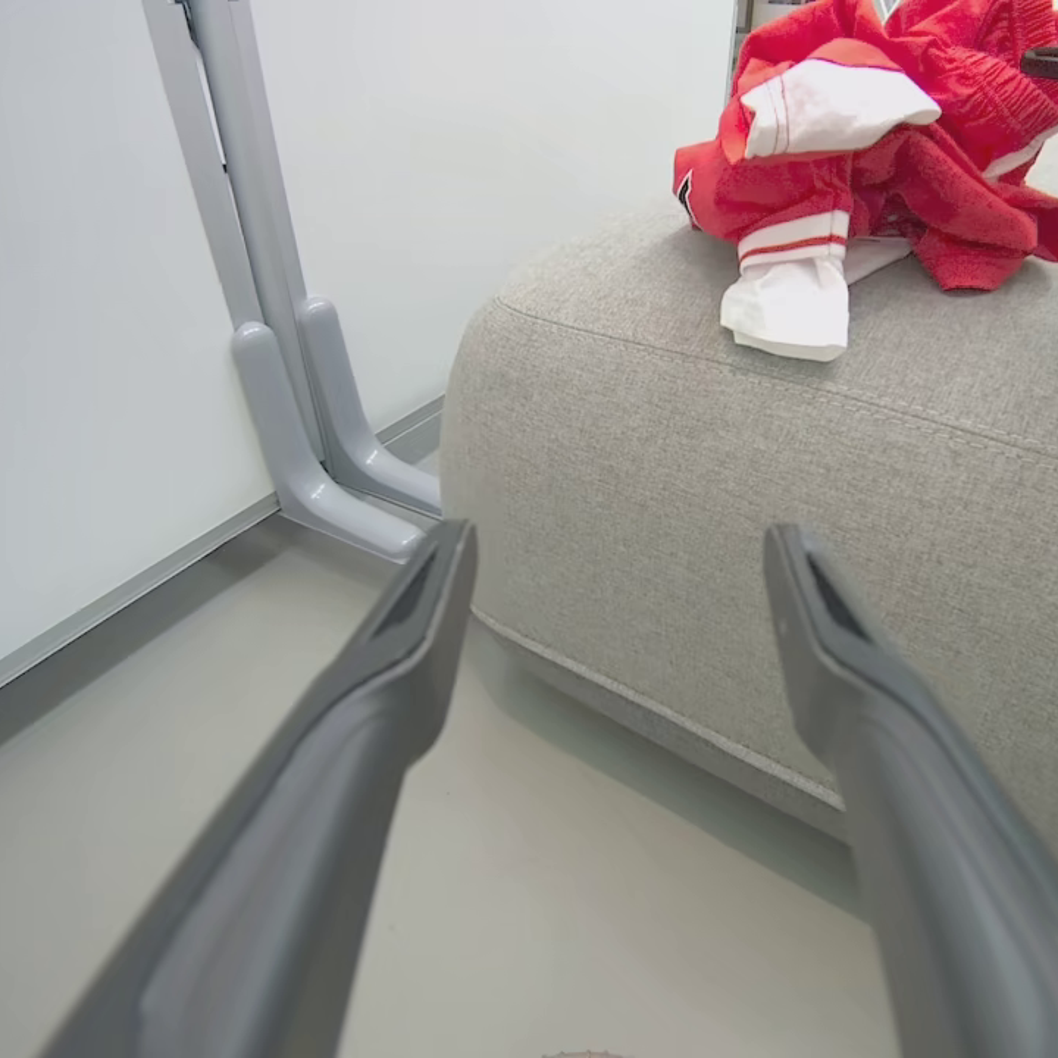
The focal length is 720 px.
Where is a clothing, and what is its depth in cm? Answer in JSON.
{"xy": [888, 119], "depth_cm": 27.7}
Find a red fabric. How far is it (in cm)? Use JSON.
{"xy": [914, 188], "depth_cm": 32.5}
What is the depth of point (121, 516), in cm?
54.8
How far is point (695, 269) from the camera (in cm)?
38.5
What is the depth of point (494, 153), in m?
0.80
